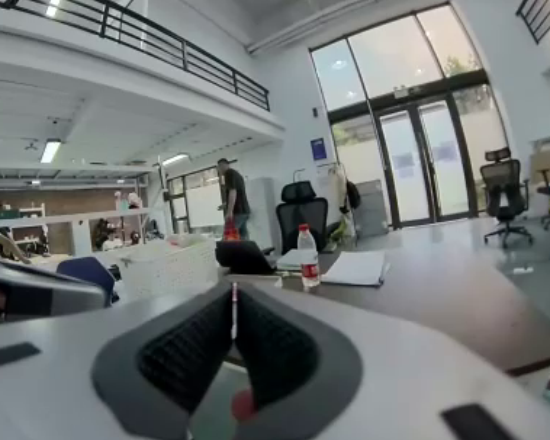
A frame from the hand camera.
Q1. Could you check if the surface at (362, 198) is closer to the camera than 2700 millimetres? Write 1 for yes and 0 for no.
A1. 0

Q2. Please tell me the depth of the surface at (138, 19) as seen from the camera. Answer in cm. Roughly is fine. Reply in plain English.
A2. The depth of the surface at (138, 19) is 170 centimetres.

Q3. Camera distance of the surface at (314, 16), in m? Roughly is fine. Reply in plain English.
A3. The z-distance from the camera to the surface at (314, 16) is 3.32 metres.

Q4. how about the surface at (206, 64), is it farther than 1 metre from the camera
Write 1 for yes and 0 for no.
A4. 1

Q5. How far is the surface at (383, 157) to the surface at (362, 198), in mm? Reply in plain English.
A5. A string stretched from the surface at (383, 157) to the surface at (362, 198) would measure 904 millimetres.

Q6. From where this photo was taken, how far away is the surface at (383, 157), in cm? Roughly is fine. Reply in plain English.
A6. The distance from the camera to the surface at (383, 157) is 400 centimetres.

